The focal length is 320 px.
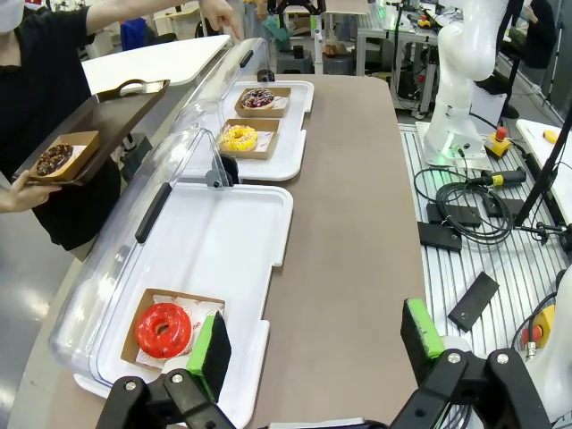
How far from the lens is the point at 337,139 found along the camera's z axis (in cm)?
77.1

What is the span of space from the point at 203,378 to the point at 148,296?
1.444ft

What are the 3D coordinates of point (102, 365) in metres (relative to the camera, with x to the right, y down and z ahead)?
(-0.292, 0.235, 0.425)

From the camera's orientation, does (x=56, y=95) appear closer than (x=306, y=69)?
Yes

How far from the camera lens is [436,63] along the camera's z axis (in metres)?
2.083

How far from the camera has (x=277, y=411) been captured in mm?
390

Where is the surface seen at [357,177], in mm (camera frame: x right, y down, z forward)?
(156, -89, 680)

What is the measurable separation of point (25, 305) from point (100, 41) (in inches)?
220.61

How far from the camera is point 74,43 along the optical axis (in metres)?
0.587

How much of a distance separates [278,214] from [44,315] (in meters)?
1.669

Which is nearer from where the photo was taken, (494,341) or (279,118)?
(494,341)

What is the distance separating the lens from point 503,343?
0.544 meters

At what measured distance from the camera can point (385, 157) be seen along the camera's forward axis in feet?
2.365

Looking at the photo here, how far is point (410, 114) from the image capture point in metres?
2.533

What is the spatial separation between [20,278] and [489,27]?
2.592 metres

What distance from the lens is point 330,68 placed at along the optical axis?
241.8cm

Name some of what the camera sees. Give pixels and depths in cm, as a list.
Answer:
- red donut [163, 328]: 44.7 cm

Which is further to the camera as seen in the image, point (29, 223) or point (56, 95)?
point (29, 223)
